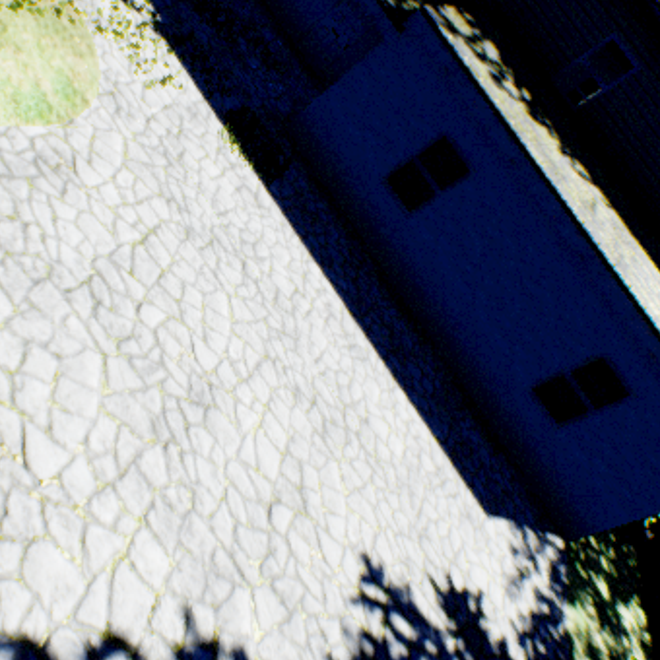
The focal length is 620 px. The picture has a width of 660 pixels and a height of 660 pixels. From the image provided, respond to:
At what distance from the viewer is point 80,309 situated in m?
5.63

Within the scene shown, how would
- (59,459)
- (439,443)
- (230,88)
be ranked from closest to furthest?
(59,459) → (439,443) → (230,88)

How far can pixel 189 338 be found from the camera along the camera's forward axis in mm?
6784

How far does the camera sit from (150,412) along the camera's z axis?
576 cm

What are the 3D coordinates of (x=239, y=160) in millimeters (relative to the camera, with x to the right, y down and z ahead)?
(-1553, -2901, 10269)

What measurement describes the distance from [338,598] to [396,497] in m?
2.28

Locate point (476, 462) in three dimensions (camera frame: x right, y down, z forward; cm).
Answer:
(249, 231, 1177)

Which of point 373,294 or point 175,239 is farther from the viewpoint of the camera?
point 373,294

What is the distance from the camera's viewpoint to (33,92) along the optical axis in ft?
21.8

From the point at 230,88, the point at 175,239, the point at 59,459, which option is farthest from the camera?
the point at 230,88

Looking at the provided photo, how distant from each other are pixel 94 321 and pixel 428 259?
8418 mm

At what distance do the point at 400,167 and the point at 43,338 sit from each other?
9.05 meters

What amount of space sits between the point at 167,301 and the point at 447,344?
770 cm

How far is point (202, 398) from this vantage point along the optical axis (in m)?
6.48

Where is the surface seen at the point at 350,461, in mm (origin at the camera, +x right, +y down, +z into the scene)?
(206, 1662, 8294)

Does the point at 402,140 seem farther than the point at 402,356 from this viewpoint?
Yes

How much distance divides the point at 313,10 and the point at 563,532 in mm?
14256

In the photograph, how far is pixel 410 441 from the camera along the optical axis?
32.9 ft

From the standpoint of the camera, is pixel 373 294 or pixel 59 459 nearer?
pixel 59 459

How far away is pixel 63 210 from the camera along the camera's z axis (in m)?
6.08

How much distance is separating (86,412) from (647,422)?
10.7 metres

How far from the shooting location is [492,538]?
34.9 ft

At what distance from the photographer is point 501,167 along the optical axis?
12.0 m
